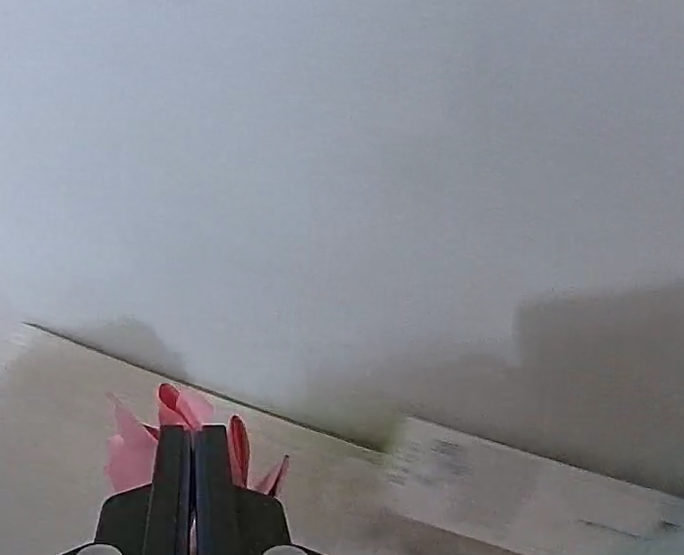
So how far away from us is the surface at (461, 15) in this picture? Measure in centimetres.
Approx. 14.9cm
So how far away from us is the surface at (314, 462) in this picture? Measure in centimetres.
Approx. 29.3cm
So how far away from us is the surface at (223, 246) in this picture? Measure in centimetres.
Approx. 24.3cm
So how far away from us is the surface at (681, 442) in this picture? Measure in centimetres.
Approx. 21.3cm
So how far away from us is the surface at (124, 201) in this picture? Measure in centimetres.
Approx. 24.7cm
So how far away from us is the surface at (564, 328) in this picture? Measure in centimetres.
Approx. 20.4cm
